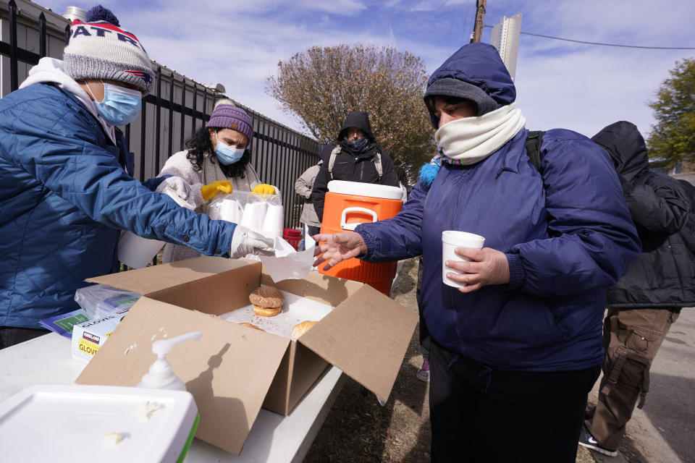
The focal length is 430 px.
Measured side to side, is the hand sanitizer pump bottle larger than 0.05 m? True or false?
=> true
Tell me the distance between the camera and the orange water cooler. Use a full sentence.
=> As far as I can tell, the orange water cooler is 1.77 m from the camera.
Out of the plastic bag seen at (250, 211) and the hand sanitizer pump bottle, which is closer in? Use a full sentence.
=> The plastic bag seen at (250, 211) and the hand sanitizer pump bottle differ in depth, and the closer of them is the hand sanitizer pump bottle.
